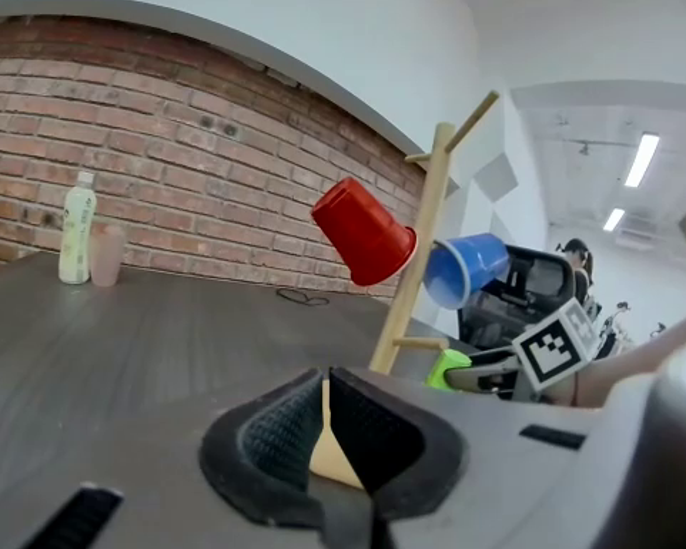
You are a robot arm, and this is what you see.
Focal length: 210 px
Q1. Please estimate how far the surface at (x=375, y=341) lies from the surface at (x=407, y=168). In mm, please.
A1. around 839 millimeters

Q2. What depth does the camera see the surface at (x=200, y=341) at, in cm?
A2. around 28.9 centimeters

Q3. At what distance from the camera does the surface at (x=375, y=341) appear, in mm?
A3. around 504 millimeters

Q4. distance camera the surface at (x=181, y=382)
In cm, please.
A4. around 19.9 centimeters

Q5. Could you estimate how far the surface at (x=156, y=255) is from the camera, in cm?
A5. around 47.0 centimeters

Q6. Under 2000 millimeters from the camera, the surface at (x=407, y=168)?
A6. yes

